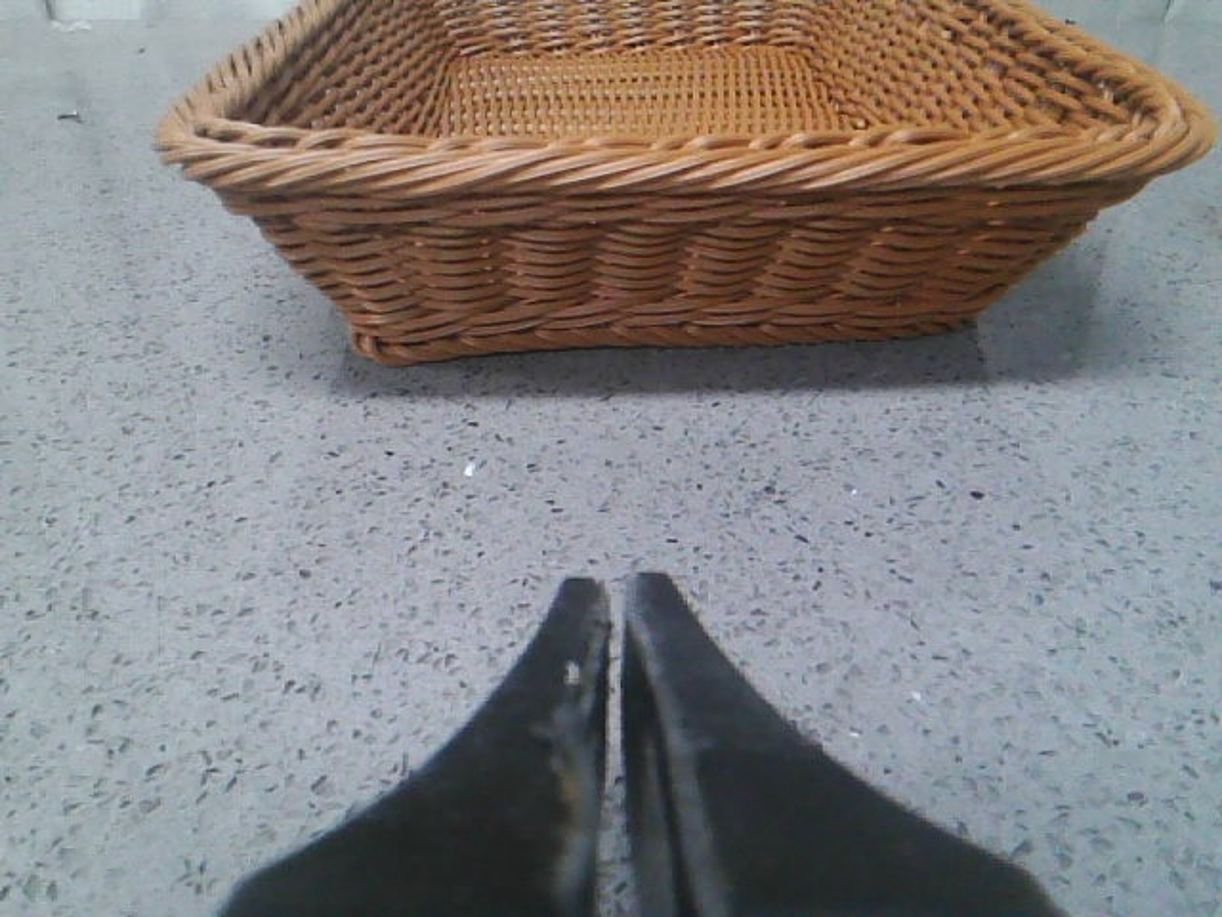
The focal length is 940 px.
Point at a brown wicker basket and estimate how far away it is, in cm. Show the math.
Position in the image: (669, 230)
Edges: (197, 182), (1150, 182)
Span in the image = 1150 - 197 = 953 px
True span ≈ 20.5 cm
Depth = focal length * true span / span in the image = 940 * 20.5 / 953 = 20.2 cm
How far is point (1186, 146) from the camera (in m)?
0.202
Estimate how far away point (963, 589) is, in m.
0.185
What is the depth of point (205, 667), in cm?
17.1
